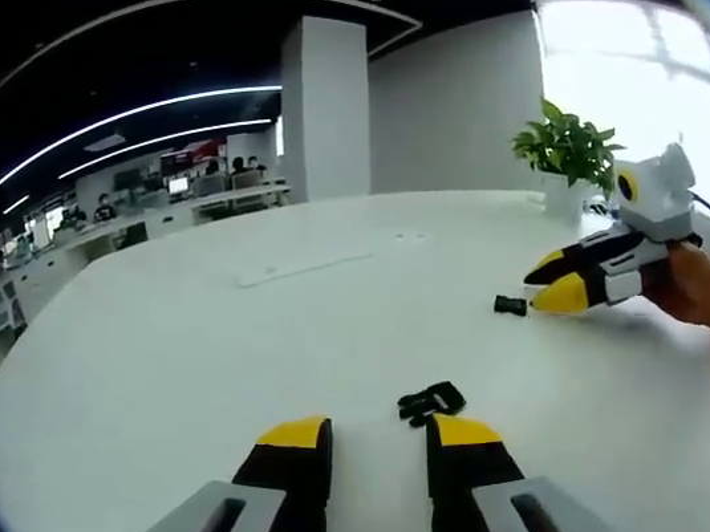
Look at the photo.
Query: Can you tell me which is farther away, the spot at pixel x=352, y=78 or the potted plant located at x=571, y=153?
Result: the spot at pixel x=352, y=78
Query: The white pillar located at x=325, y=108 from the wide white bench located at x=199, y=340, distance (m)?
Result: 2.767 m
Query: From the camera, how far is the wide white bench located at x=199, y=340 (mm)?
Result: 188 mm
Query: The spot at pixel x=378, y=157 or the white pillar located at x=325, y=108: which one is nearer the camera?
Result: the white pillar located at x=325, y=108
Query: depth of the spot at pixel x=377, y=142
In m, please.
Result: 3.628 m
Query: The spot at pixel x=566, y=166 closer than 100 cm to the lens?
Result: yes
